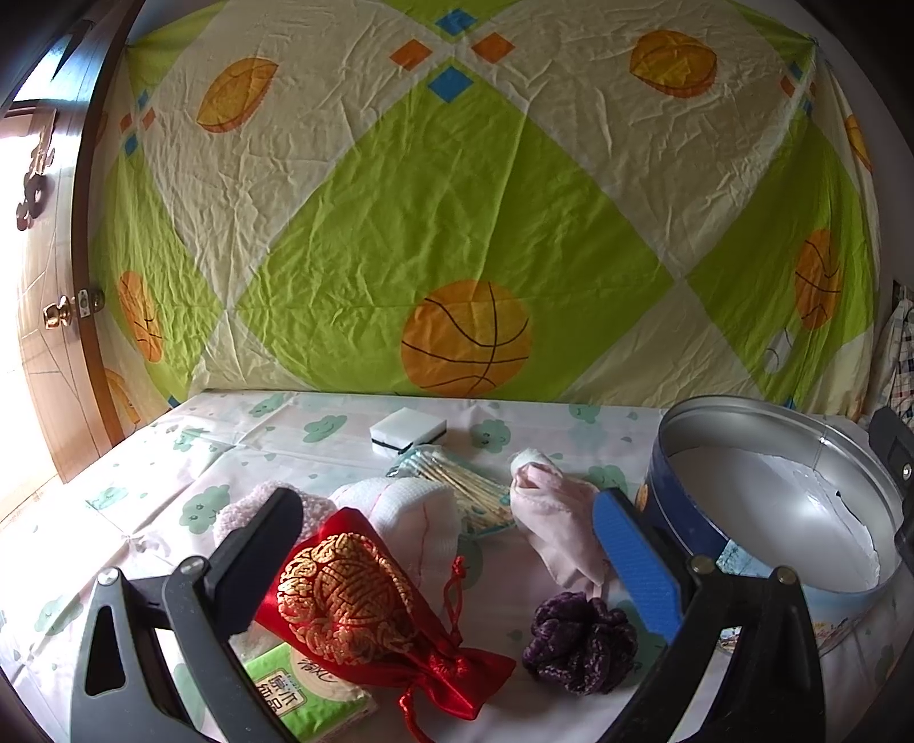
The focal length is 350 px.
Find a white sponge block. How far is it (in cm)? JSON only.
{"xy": [407, 429], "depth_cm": 32.5}
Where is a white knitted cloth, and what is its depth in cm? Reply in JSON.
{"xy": [412, 509], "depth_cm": 18.8}
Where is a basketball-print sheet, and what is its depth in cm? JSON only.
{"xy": [457, 228], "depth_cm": 32.8}
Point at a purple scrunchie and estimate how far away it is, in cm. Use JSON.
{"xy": [583, 640], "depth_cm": 12.0}
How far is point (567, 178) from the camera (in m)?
0.291
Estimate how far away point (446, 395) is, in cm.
42.9
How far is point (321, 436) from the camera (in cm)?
36.5
